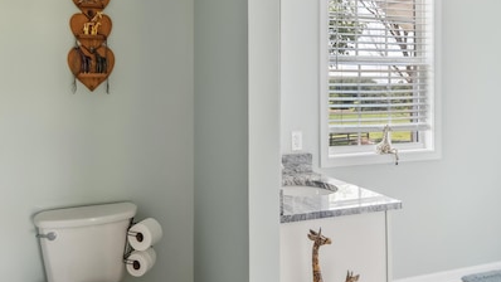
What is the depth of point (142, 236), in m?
2.29
